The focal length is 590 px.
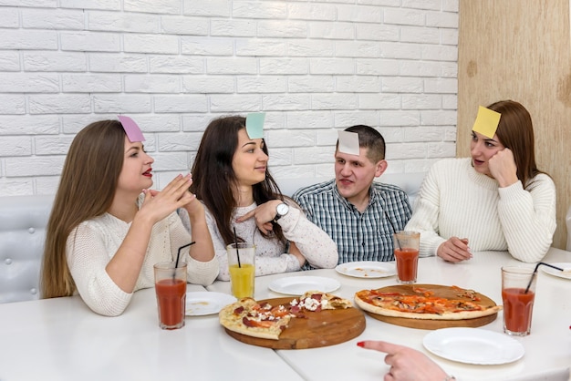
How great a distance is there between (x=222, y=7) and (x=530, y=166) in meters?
1.54

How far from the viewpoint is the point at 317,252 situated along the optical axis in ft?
7.20

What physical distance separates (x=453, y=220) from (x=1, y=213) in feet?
6.00

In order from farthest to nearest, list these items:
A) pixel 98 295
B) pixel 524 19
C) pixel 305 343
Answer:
pixel 524 19
pixel 98 295
pixel 305 343

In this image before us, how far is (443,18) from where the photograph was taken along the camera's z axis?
3.30 metres

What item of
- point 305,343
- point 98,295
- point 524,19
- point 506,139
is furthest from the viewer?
point 524,19

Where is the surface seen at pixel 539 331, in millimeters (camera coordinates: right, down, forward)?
(607, 337, 1404)

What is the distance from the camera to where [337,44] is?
302 cm

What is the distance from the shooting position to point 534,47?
2.81 metres

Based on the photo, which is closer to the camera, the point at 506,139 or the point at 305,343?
the point at 305,343

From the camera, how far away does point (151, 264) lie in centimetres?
191

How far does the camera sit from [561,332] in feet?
4.58

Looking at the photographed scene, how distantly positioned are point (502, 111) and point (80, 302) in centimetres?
178

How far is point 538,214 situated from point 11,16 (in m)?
2.25

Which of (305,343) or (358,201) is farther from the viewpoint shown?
(358,201)

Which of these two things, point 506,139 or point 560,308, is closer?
point 560,308

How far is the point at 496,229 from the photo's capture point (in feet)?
8.08

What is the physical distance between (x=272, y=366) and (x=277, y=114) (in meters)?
1.86

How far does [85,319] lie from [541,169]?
2.21 metres

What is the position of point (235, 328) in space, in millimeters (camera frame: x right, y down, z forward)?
(-112, 312, 1326)

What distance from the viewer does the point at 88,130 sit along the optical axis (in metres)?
1.86

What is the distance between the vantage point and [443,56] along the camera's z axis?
3.32m

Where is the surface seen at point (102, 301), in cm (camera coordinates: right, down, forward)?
(-48, 29, 153)
